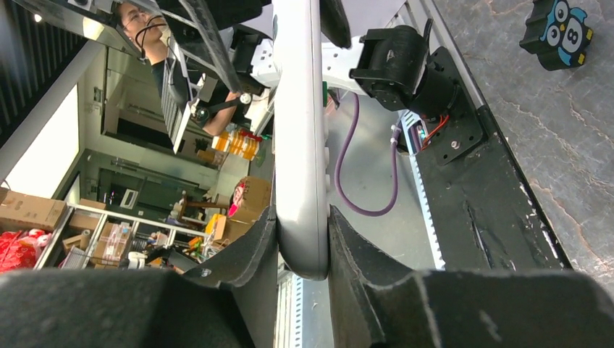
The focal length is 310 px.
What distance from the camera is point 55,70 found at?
12.577 feet

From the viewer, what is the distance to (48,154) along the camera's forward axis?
403.2 centimetres

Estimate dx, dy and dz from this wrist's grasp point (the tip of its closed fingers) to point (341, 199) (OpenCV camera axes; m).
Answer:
(0.073, 0.031, 0.475)

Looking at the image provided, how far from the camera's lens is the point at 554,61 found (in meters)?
0.294

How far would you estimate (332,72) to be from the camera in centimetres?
41.4

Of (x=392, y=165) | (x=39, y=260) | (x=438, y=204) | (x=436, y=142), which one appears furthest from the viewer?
(x=39, y=260)

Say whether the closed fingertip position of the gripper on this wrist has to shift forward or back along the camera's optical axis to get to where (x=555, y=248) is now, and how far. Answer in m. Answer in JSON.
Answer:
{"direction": "forward", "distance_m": 0.127}

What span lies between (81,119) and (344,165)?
5.105m

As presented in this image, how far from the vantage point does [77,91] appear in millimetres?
4309

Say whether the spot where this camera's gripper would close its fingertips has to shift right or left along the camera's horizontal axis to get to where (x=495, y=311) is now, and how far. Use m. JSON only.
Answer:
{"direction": "right", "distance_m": 0.020}

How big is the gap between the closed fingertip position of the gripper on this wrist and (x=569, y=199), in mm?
271

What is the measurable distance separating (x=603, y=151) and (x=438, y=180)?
17.0cm

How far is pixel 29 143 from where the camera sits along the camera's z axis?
3551mm

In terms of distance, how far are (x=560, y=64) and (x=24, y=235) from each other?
15.286 feet

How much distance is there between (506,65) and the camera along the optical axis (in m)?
0.379

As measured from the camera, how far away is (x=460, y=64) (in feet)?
1.474

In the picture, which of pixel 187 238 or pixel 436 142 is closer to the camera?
pixel 436 142

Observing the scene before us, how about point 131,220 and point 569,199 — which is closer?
point 569,199

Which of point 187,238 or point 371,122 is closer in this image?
point 371,122

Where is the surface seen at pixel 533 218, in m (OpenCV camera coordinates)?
(0.220, 0.043, 0.299)

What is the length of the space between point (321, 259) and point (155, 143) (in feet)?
17.761

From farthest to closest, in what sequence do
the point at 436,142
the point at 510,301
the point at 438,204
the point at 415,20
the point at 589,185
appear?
1. the point at 415,20
2. the point at 436,142
3. the point at 438,204
4. the point at 589,185
5. the point at 510,301

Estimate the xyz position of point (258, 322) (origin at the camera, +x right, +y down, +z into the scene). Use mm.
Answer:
(-12, 37, 77)

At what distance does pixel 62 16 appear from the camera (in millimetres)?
612

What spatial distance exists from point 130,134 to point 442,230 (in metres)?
5.294

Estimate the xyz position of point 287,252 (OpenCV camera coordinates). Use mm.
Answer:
(-7, 30, 121)

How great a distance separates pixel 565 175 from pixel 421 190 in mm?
172
